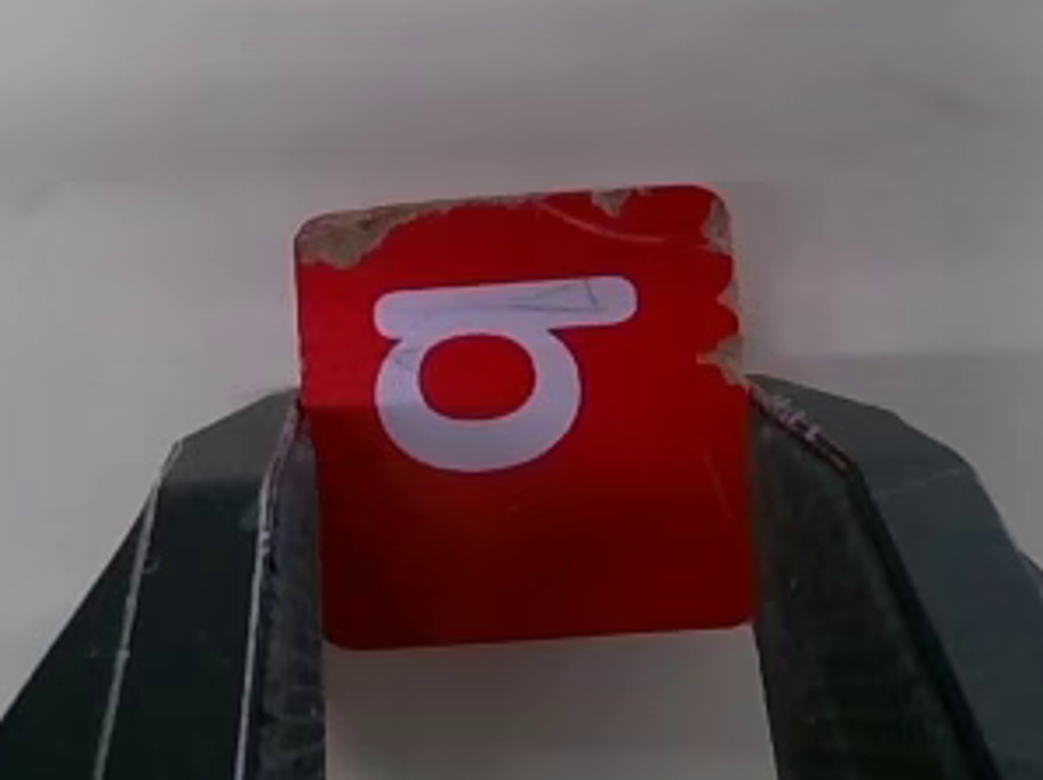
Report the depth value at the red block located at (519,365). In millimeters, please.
I'd say 96 mm.
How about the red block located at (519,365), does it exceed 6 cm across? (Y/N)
N
